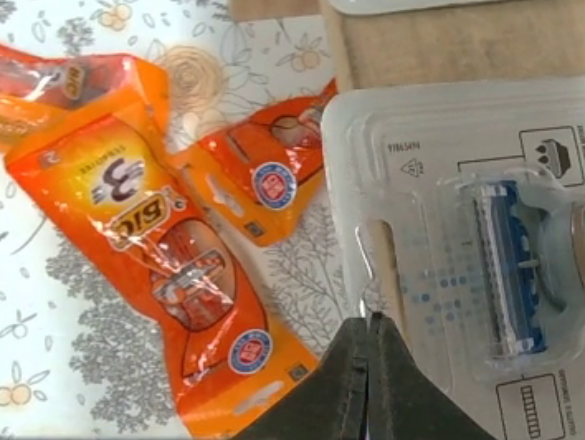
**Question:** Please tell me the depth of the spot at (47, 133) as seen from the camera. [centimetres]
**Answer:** about 33.2 centimetres

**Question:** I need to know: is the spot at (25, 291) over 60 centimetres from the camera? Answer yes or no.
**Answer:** no

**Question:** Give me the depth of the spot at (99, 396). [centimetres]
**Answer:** about 34.3 centimetres

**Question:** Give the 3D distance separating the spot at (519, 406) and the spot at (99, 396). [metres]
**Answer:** about 0.252 metres

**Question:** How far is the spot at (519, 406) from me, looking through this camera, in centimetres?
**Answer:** about 14.8 centimetres

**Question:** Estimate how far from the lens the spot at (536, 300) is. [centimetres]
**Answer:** about 15.0 centimetres

